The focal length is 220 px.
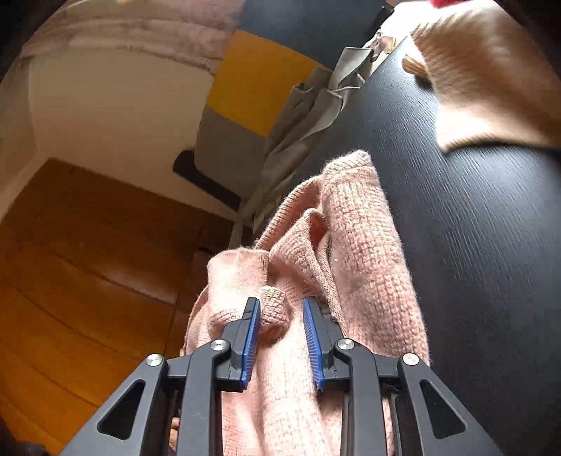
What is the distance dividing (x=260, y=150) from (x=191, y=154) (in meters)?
0.494

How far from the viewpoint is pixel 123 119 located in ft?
3.029

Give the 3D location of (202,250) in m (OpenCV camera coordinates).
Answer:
(-0.517, 0.059, 1.374)

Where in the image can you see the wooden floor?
[88, 263]

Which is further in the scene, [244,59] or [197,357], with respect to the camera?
[244,59]

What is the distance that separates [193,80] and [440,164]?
118.5 centimetres

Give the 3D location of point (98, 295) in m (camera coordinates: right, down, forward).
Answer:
(-1.106, 0.328, 0.929)

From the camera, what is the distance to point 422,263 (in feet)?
0.296

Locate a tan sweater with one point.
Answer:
(484, 76)

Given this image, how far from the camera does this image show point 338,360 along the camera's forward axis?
70mm

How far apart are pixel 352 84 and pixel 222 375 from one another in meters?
0.583

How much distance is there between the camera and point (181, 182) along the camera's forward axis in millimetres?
1338

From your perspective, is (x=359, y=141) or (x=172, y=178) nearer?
(x=359, y=141)

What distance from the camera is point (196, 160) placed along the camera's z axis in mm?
1019

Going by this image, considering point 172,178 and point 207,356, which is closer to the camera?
point 207,356

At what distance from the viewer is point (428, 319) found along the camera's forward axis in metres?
0.076

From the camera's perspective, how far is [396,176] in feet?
0.420

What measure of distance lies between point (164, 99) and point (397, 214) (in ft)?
4.251

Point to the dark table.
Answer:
(474, 245)

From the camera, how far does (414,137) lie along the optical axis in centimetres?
11.5
